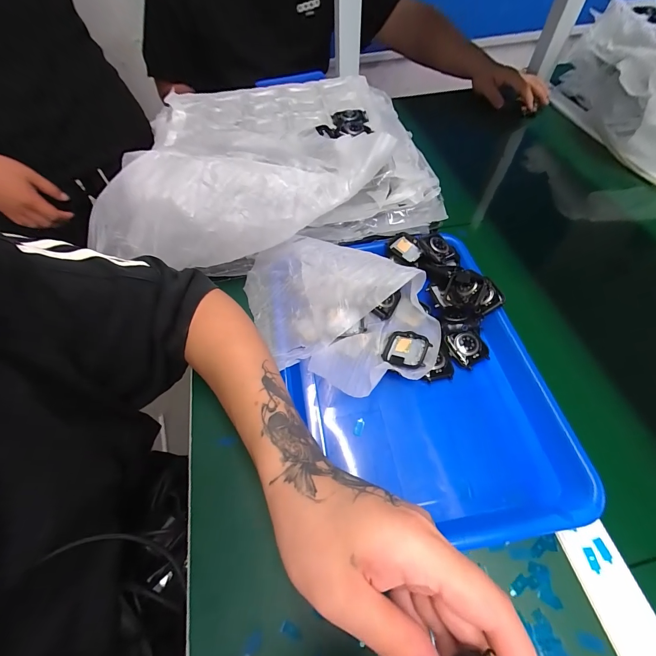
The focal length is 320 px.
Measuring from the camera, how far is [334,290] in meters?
0.335

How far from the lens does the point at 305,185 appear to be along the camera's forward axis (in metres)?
0.343

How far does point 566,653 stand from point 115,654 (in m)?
0.343

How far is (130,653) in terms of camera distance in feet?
0.870

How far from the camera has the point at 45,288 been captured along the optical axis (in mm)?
224

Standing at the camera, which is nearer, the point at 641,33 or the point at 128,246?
the point at 128,246

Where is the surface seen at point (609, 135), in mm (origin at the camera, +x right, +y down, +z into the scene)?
(494, -338, 563)

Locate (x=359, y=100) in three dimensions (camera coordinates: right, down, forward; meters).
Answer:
(0.045, -0.322, 0.455)

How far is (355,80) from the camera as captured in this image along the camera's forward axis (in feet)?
1.631

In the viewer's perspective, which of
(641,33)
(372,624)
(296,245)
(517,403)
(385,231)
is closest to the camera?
(372,624)

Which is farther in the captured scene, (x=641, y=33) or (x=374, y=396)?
(x=641, y=33)

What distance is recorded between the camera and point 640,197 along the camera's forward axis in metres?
0.578

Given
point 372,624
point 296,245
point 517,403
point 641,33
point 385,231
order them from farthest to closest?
point 641,33 > point 385,231 > point 296,245 > point 517,403 > point 372,624

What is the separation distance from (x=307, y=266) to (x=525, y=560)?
1.073 feet

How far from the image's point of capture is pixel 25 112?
0.539 m

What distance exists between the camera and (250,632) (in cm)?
24.0

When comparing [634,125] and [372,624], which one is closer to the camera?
[372,624]

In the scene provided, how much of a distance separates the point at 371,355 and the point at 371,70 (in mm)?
1360

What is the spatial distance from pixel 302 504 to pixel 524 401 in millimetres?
256

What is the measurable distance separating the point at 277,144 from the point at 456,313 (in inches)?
10.84

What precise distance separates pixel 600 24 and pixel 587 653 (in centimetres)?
88.2

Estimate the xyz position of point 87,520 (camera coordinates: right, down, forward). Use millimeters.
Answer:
(-199, 160, 266)

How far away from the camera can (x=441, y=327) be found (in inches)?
13.77
